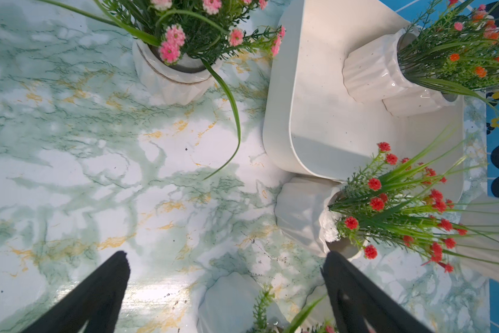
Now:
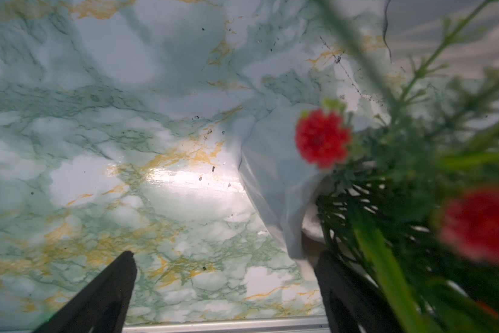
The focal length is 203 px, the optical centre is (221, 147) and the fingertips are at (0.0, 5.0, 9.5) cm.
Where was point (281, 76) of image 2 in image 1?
[220, 257]
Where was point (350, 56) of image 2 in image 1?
[260, 238]
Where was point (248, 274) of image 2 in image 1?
out of view
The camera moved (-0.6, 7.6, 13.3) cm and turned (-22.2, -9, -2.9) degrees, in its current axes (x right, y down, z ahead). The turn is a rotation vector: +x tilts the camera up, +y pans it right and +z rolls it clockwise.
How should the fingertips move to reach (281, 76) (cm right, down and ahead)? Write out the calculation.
In image 1: (220, 257)
Lens distortion: small, but non-square pixels can throw off triangulation
Depth by eye ≈ 15.3 cm
Right of the camera ≈ 4.5 cm
Down from the camera ≈ -5.0 cm
Offset = (right, down, depth) - fingertips = (4.5, -5.0, 15.3) - (0.0, 5.0, 9.5) = (4.5, -10.0, 5.8) cm
Would the fingertips close on that exact spot? no
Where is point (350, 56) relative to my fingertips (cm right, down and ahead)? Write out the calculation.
In image 1: (260, 238)
Lens distortion: small, but non-square pixels can throw off triangulation
Depth by eye ≈ 16.1 cm
Right of the camera ≈ 10.2 cm
Down from the camera ≈ -6.8 cm
Offset = (right, down, depth) - fingertips = (10.2, -6.8, 16.1) - (0.0, 5.0, 9.5) = (10.2, -11.8, 6.6) cm
Would the fingertips close on that exact spot? no
